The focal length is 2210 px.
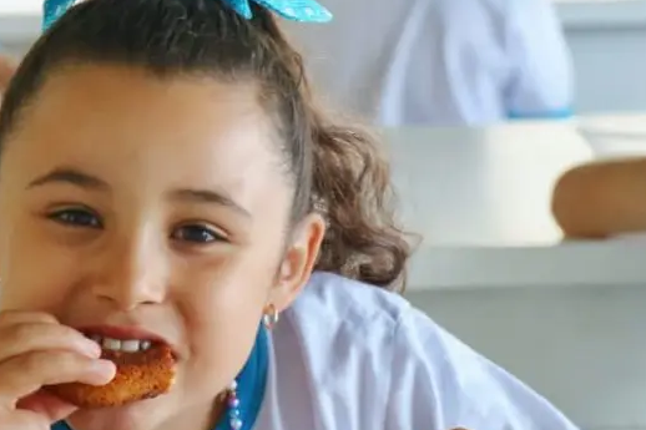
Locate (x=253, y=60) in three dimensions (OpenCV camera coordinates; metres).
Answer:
(-0.04, -0.09, 1.32)

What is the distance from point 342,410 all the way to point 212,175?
0.81 feet

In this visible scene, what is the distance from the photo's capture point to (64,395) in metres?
1.19

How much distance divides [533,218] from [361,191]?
64 cm

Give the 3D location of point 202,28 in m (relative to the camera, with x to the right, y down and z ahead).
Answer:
(-0.07, -0.11, 1.30)

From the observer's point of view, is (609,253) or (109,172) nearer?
(109,172)

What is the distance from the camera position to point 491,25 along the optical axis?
3119 mm

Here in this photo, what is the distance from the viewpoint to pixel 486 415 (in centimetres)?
142

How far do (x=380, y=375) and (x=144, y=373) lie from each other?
0.91ft

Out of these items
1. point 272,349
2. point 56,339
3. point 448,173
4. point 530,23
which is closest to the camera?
point 56,339

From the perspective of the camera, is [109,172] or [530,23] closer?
[109,172]

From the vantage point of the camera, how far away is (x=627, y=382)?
213 cm

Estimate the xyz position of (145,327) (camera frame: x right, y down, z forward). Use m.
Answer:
(-0.10, 0.06, 1.20)

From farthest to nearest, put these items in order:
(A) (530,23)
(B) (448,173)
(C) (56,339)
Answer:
(A) (530,23)
(B) (448,173)
(C) (56,339)

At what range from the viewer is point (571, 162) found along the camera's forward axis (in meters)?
2.46

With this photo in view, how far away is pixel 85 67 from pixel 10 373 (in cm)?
23

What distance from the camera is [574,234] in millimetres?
2066

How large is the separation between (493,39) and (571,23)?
0.65 meters

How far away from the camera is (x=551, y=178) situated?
2.36 metres

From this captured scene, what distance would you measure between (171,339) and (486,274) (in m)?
0.81

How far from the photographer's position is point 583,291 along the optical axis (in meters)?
2.09

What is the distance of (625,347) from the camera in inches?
83.3

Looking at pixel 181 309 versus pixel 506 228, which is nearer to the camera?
pixel 181 309
